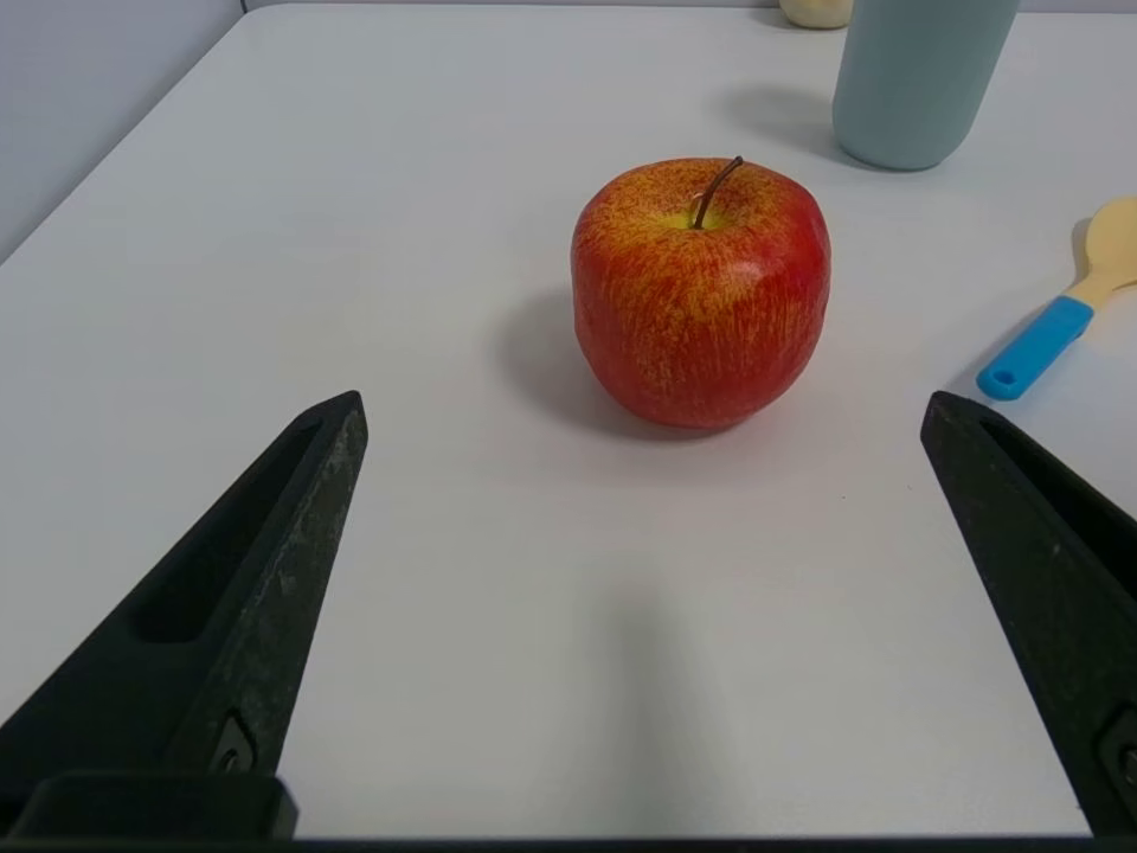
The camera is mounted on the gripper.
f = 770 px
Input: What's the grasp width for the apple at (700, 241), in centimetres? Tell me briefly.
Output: The physical width of the apple at (700, 241) comes out to 7.1 cm.
